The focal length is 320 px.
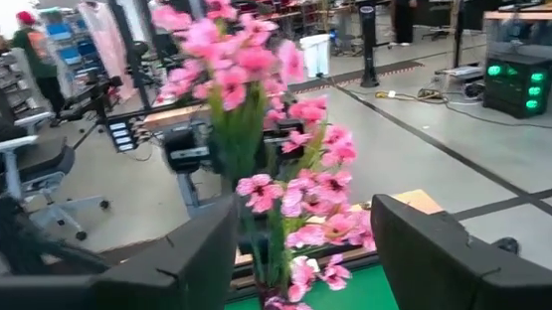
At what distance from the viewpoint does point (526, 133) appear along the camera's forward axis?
8.461 ft

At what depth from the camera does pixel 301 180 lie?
0.313 meters

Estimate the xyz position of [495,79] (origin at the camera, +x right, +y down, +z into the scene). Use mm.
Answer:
(2045, -699, 3017)

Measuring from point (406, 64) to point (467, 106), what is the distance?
1944 millimetres

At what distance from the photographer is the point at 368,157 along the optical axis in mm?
2677

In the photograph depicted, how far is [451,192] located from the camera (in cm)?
209.8

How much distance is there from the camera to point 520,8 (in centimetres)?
288.6

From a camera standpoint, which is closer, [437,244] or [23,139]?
[437,244]

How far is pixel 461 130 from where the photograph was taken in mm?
2828

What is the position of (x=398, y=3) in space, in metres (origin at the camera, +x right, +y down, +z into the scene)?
(1.771, -2.198, 4.687)

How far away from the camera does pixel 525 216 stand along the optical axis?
1.800 m

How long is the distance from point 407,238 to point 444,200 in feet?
7.292

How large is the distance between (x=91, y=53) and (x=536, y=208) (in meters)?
4.907

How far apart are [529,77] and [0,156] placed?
12.870 ft

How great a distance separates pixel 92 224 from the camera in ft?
7.775

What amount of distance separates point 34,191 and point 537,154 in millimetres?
3493

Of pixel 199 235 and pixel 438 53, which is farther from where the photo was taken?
pixel 438 53

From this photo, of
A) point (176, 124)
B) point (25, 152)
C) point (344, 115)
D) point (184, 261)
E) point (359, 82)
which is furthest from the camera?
point (359, 82)

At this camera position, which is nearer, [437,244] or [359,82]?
[437,244]

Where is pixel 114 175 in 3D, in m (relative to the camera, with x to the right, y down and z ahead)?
(-1.557, 0.196, 3.080)

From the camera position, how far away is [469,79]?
3563 millimetres

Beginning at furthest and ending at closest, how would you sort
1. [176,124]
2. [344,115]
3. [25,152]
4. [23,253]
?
[344,115] > [25,152] > [176,124] > [23,253]

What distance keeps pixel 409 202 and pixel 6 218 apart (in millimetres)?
742
